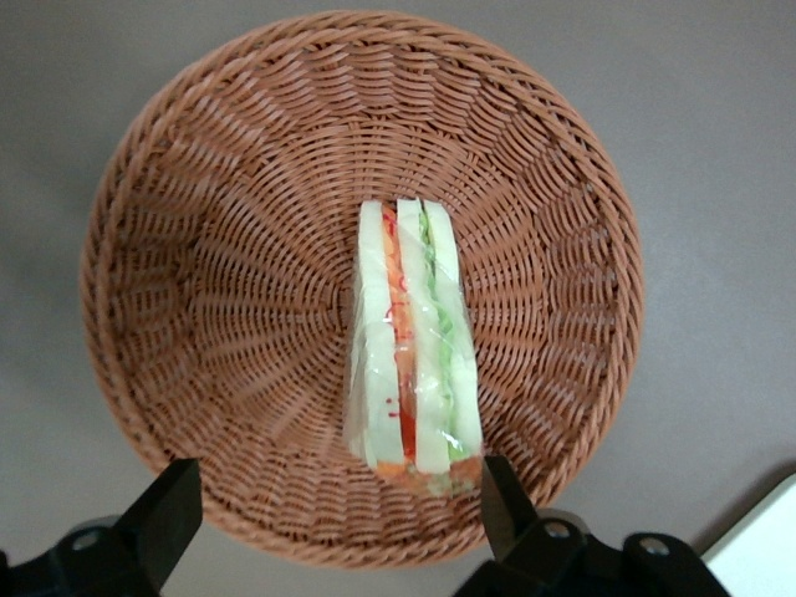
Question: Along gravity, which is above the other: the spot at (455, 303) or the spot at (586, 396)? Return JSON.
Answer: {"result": "spot at (455, 303)"}

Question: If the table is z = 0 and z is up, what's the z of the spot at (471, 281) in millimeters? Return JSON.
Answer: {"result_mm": 19}

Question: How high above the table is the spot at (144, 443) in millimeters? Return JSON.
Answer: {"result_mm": 58}

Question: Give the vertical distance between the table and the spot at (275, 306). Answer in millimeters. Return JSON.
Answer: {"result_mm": 15}

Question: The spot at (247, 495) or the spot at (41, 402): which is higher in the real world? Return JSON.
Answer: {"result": "spot at (247, 495)"}

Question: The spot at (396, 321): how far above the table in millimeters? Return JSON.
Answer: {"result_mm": 86}

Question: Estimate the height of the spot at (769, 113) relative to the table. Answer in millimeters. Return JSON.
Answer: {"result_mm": 0}

